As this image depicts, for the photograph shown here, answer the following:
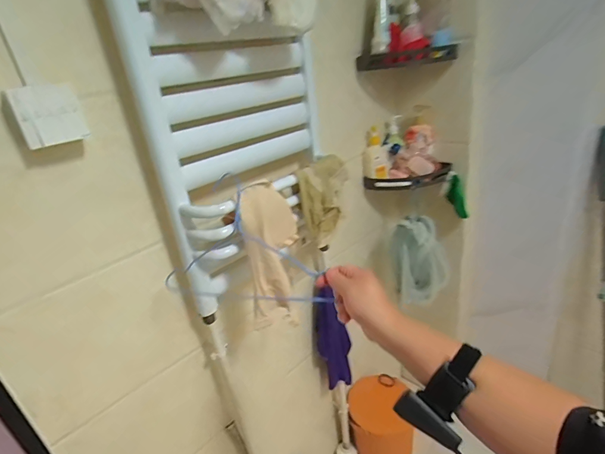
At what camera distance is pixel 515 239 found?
1264 mm

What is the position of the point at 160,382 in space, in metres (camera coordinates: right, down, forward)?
(-0.363, 0.398, 0.915)

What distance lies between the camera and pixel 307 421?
1353mm

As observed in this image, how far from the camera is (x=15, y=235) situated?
1.992 ft

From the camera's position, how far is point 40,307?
2.137 ft

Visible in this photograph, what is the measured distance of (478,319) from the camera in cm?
149.4

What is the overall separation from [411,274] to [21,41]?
3.698 ft

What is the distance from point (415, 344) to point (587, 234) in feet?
3.587

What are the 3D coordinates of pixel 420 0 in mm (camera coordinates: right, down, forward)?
(372, -713, 1125)

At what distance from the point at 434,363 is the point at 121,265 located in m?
0.628

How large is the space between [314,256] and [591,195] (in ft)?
2.773

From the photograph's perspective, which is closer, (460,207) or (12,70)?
(12,70)

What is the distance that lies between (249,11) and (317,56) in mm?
594

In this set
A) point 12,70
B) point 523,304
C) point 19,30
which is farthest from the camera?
point 523,304

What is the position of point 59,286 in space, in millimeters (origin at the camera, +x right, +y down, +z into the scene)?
(-455, 112, 670)

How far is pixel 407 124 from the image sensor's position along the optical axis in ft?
3.983

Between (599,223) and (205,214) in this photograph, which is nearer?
(205,214)

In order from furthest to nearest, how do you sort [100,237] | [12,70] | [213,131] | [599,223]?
[599,223] > [213,131] > [100,237] > [12,70]

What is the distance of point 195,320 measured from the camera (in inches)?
34.69

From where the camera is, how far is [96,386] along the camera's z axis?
77.3 cm

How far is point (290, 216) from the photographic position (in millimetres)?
757

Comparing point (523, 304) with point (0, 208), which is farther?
point (523, 304)

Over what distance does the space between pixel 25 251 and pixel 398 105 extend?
1.096 meters
